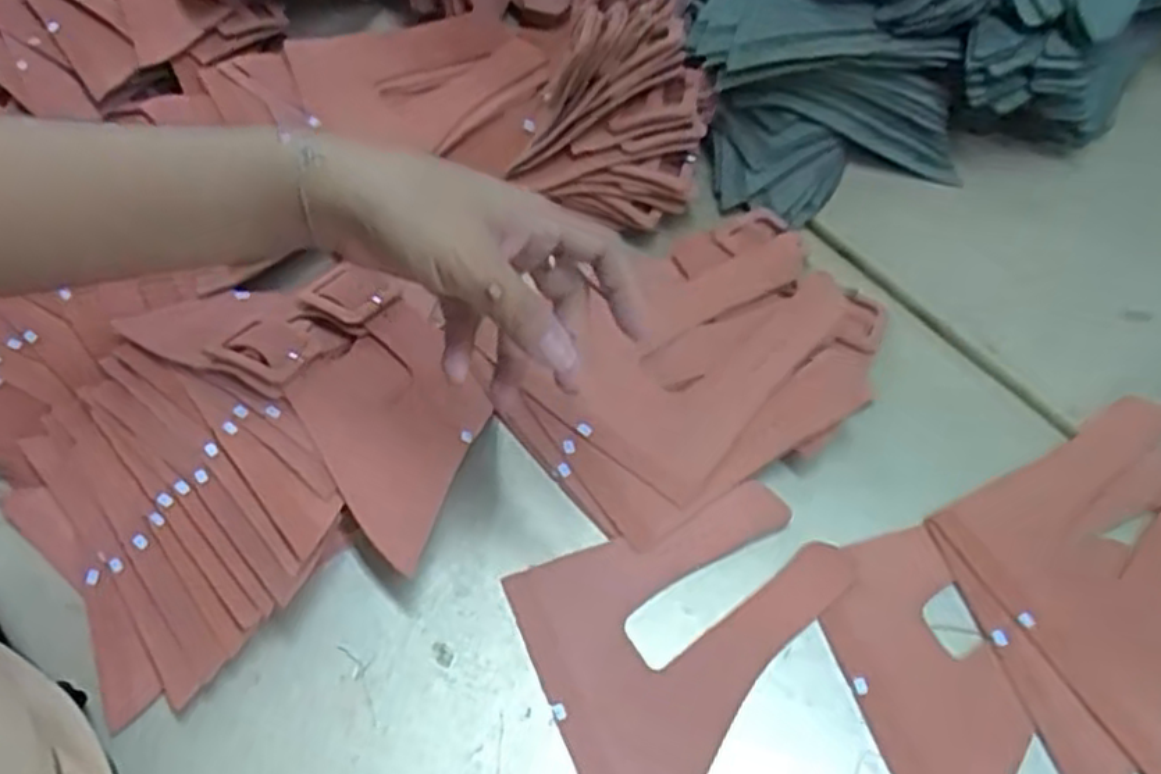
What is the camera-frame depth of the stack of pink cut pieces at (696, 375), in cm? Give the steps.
Opposite edges: (570, 501), (824, 271)
True size parallel to the image plane ≈ 19.3 cm
Size in pixels = √((824 − 570)² + (501 − 271)²) = 343 px
Focal length ≈ 930 px
Depth = focal length × true size ÷ size in pixels = 930 × 19.3 ÷ 343 = 52.3 cm
